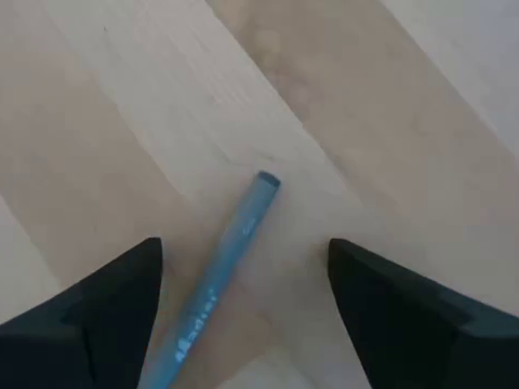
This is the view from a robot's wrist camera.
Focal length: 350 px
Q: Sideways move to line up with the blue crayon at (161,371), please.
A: left: 1.1 inches
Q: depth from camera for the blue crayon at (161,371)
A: 4.1 inches
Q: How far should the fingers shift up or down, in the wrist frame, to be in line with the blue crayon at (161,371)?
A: down: 1.2 inches
